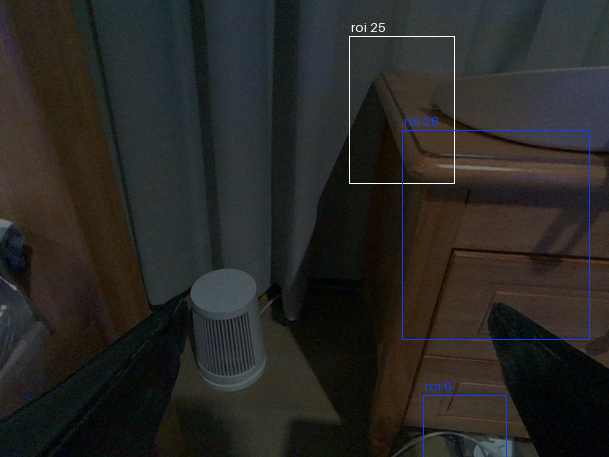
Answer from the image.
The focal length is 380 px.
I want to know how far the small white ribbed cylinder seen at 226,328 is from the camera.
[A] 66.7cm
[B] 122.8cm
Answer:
A
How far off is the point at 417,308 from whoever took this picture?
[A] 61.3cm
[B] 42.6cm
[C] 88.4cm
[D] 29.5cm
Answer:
B
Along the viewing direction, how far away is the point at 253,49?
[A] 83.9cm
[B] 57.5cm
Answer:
B
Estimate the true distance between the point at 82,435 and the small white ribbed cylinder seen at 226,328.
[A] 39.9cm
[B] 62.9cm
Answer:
B
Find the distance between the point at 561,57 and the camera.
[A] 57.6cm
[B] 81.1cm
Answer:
A
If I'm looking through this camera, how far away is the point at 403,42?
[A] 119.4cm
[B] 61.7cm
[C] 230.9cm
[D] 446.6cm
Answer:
B
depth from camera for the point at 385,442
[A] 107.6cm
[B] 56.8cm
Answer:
B
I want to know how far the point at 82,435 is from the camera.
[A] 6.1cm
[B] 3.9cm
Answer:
A
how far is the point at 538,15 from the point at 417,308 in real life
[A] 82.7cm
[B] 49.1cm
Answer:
B
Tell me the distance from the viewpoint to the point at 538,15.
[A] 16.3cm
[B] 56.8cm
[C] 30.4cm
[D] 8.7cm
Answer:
B
